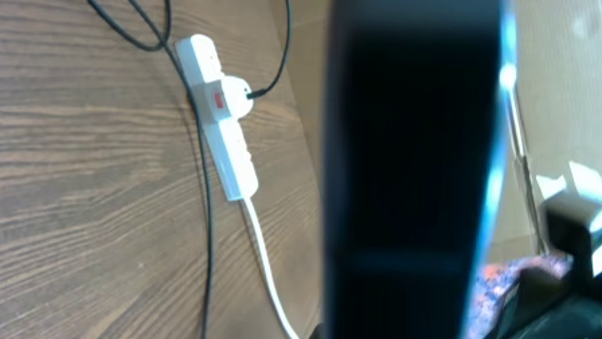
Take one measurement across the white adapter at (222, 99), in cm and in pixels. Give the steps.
True size ≈ 20.6 cm
Opposite edges: (202, 35), (252, 194)
Size in pixels = √((252 − 202)² + (194 − 35)²) = 167 px
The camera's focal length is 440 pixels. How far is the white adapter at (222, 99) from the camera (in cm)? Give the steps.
Depth = focal length × true size / size in pixels = 440 × 20.6 / 167 = 54.3 cm
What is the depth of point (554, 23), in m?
0.84
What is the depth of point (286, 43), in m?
0.89
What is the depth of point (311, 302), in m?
0.77
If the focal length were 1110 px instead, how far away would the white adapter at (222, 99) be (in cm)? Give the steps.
Depth = focal length × true size / size in pixels = 1110 × 20.6 / 167 = 136.9 cm
